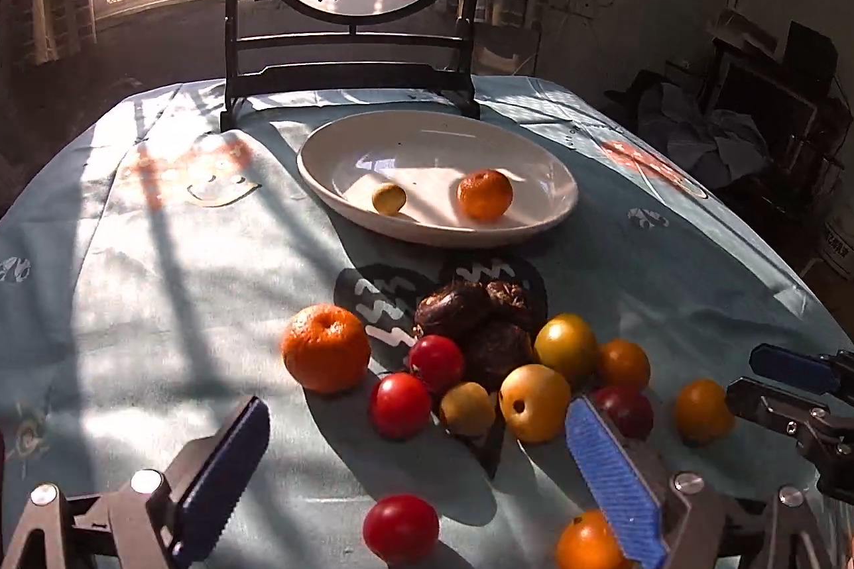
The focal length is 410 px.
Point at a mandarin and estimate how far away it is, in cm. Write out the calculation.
Location: (325, 348)
Edges: (311, 305), (338, 391)
Size in the image = √((338 − 311)² + (391 − 305)²) = 90 px
Physical size ≈ 4.5 cm
Depth = focal length × physical size / size in the image = 410 × 4.5 / 90 = 20.5 cm
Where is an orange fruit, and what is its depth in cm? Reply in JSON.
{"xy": [593, 552], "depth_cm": 12.4}
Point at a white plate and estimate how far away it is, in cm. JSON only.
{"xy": [543, 171], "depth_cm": 39.9}
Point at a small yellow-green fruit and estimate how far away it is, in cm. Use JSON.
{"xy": [388, 198], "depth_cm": 31.2}
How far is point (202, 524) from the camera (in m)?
0.07
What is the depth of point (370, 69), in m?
0.53
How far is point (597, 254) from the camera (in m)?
0.32
